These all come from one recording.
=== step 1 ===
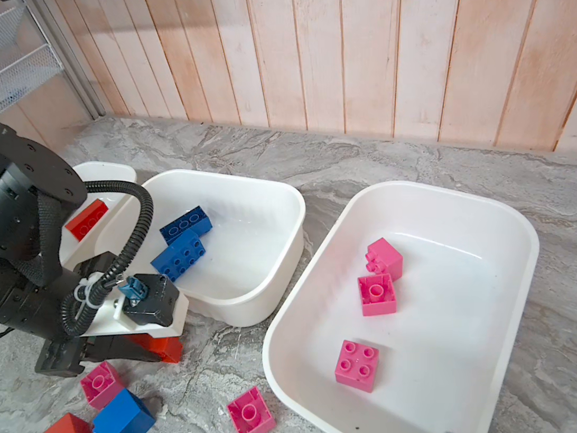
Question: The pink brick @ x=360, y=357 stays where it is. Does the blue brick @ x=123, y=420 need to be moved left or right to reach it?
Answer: Right.

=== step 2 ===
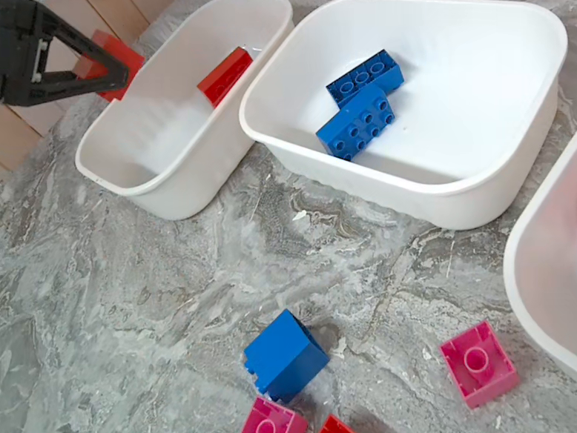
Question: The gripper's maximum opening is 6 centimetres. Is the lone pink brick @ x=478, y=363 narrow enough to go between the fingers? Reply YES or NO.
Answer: YES.

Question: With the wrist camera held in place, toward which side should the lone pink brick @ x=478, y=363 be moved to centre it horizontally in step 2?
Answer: Left.

